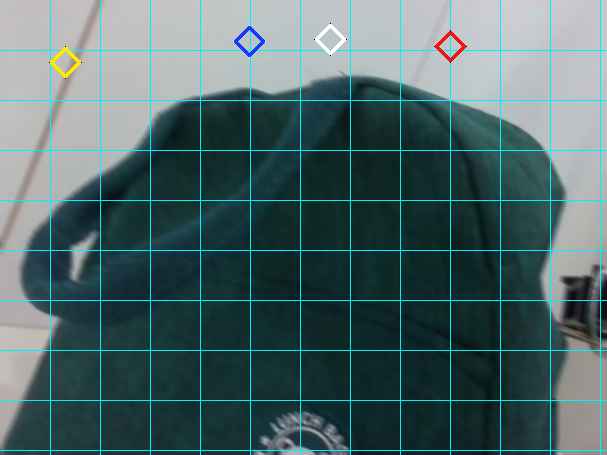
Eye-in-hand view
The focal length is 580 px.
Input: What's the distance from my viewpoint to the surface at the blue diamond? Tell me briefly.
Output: Around 0.479 m.
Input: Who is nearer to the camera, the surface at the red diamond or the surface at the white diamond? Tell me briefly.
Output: The surface at the white diamond, it seems.
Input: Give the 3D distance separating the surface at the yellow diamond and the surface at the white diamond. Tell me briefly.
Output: About 0.251 m, straight-line.
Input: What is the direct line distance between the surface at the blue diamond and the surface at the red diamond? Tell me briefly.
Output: Looks like 0.304 m.
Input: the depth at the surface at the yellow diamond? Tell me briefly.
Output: Approximately 0.383 m.
